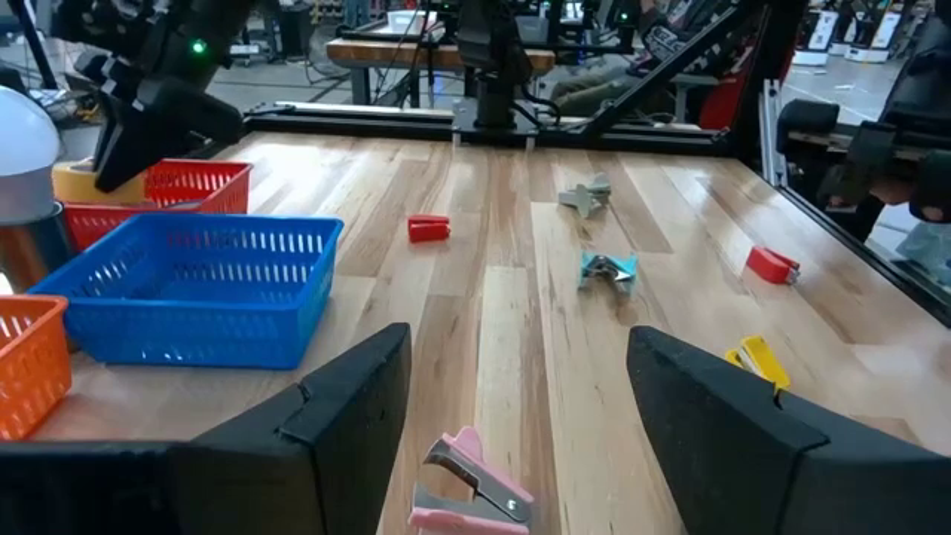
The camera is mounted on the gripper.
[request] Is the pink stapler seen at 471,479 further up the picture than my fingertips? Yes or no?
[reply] No.
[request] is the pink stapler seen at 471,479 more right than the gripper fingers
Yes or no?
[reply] No.
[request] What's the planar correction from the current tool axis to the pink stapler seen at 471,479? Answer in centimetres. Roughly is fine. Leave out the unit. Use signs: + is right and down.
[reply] [-1, 12]
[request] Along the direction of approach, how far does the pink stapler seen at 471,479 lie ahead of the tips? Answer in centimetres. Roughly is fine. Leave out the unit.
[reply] 9
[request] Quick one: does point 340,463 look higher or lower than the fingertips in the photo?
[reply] Lower.
